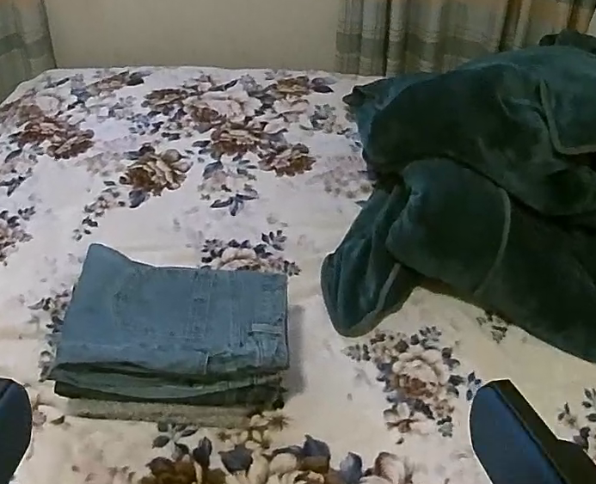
Operator: What distance is pixel (85, 467) from the camera at?
Robot: Depth: 70.6 cm.
Operator: Give me the direct distance from pixel (61, 474) to pixel (419, 329).
Robot: Roughly 68.1 cm.
Operator: Pixel (61, 474) — depth?
Robot: 69.1 cm.
Operator: Which has the lower depth value, pixel (427, 474) or pixel (537, 16)?
Robot: Pixel (427, 474), I think.
Operator: Give the depth of pixel (113, 215) relative to the camera.
Robot: Pixel (113, 215) sits about 118.4 cm away.
Operator: 200 cm — is pixel (419, 329) closer than that to the camera? (yes/no)
Robot: Yes
Operator: please estimate depth for pixel (100, 373)
Robot: 75.0 cm from the camera.
